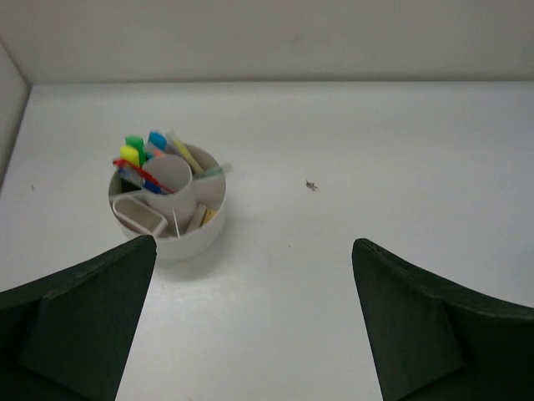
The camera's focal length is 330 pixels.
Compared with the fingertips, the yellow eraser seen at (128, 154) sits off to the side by 16.0 centimeters to the left.
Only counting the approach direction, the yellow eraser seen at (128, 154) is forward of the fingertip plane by 21.8 centimeters.
